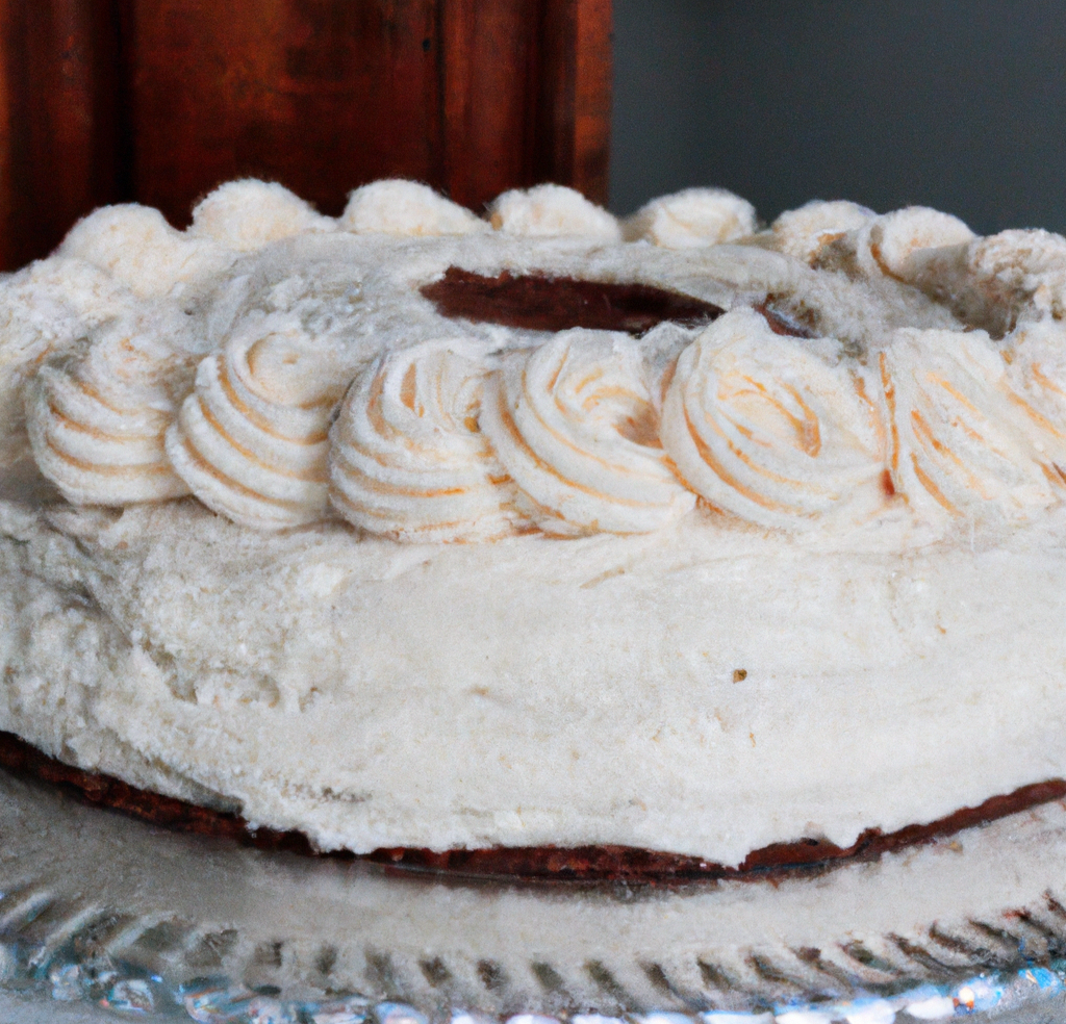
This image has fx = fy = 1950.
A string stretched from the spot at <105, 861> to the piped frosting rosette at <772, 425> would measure 14.1 centimetres.
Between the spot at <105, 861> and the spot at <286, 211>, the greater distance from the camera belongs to the spot at <286, 211>.
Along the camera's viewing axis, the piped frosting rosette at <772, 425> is 33.6 centimetres out.
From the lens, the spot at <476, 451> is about 33.5 centimetres away.
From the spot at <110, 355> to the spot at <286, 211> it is 11.5 centimetres.
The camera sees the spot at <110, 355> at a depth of 36.6 centimetres.
